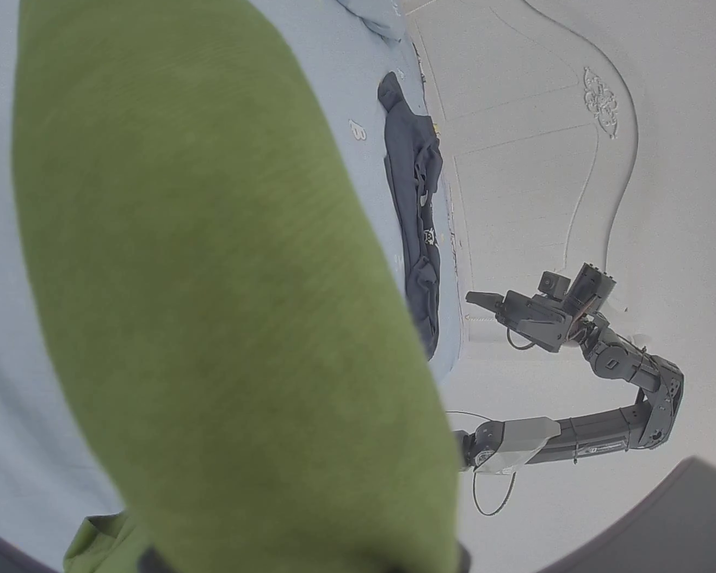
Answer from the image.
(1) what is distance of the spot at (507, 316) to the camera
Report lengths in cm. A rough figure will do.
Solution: 38 cm
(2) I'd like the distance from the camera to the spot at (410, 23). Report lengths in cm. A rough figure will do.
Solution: 85 cm
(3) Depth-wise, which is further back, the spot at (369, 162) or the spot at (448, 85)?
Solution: The spot at (448, 85)
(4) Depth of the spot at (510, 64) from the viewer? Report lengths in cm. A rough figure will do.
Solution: 72 cm
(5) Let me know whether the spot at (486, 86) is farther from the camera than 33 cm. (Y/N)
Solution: Y
